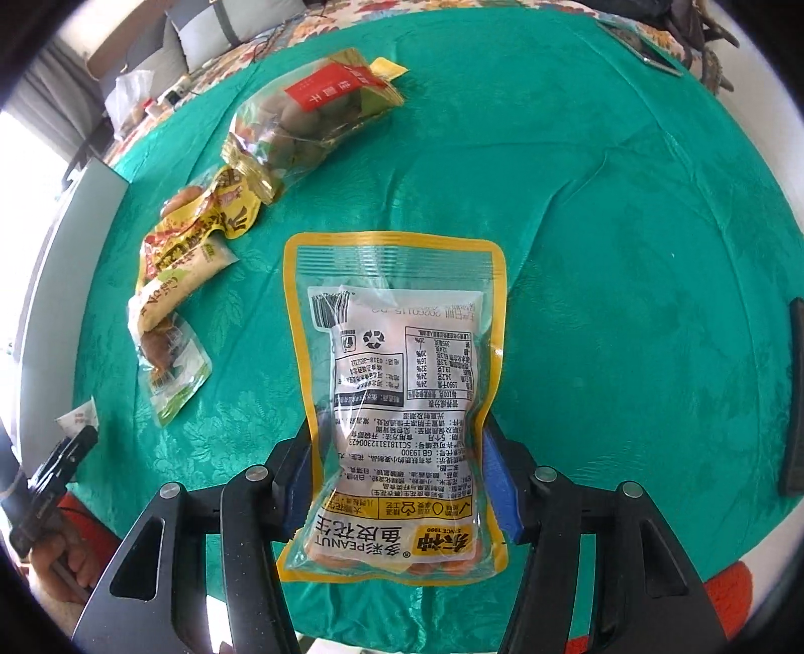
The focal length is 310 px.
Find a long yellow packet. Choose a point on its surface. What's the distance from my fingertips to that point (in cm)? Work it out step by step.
Where the fingertips would meet: pixel (399, 418), depth: about 12.9 cm
Long yellow packet: pixel (397, 319), depth: about 11.3 cm
Forward = object depth - fingertip depth = 11.3 - 12.9 = -1.6 cm
Right of the fingertips: about -0.1 cm
Down from the fingertips: about -4.2 cm
Total distance = sqrt(forward^2 + right^2 + down^2) = sqrt((-1.6)^2 + (-0.1)^2 + (-4.2)^2) = 4.5 cm
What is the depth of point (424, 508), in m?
0.09
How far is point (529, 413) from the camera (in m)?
0.14
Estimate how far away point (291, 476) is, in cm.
7.7
